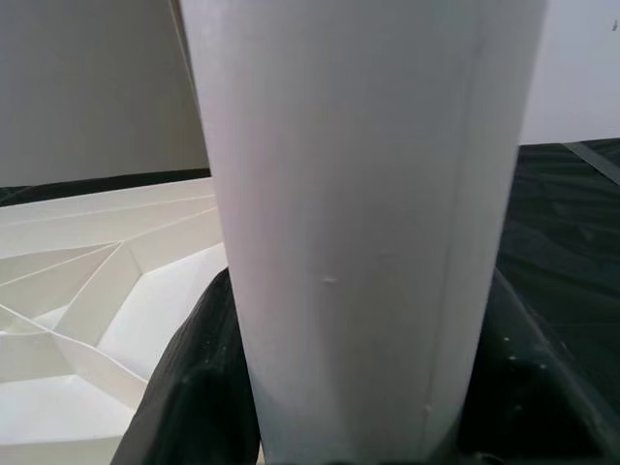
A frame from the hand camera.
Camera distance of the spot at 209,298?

About 7.0 cm.

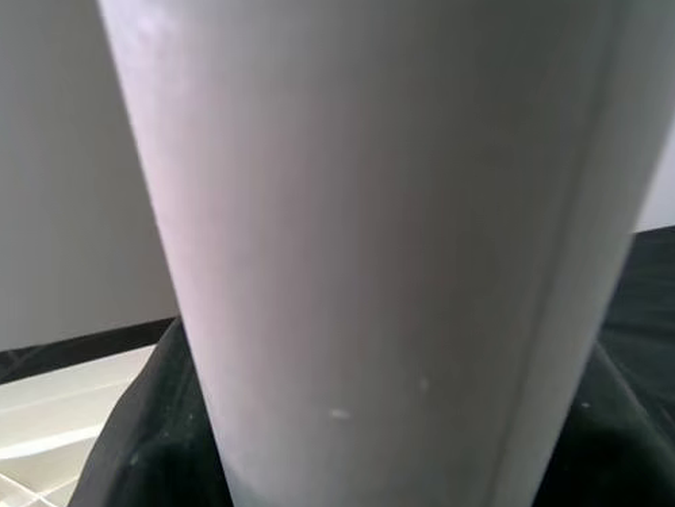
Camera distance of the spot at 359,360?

About 5.2 cm.

